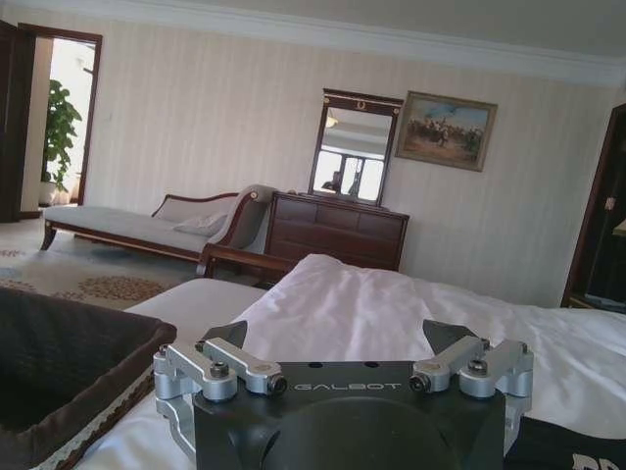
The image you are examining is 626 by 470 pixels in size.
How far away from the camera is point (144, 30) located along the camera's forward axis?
3.734 meters

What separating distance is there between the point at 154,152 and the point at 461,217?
3.000 meters

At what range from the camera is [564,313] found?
5.088ft

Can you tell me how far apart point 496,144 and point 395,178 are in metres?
0.929

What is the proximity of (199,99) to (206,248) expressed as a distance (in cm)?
239.7

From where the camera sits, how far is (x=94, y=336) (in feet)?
2.081

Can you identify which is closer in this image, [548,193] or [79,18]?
[548,193]

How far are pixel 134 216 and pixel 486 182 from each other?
10.439 ft

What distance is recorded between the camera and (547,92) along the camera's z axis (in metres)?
3.351

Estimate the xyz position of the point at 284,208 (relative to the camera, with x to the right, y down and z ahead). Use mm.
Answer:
(-235, -220, 3232)

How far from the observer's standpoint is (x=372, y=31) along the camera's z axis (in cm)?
345.9

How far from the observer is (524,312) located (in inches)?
60.05

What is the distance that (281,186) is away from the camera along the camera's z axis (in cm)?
368.8

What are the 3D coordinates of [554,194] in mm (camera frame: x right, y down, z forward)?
(2146, -357, 3396)

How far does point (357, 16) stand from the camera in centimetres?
328.1

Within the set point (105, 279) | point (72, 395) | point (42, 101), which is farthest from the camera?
point (42, 101)

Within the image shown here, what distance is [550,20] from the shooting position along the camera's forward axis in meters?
2.836

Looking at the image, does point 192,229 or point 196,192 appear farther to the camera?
point 196,192

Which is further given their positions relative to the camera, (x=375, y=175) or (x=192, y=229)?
(x=375, y=175)

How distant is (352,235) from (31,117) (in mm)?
3627

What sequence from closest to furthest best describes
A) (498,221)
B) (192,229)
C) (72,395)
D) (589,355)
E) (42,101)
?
1. (72,395)
2. (589,355)
3. (192,229)
4. (498,221)
5. (42,101)

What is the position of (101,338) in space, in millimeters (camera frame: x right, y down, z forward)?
(-349, 170, 634)

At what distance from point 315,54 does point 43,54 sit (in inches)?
113.07
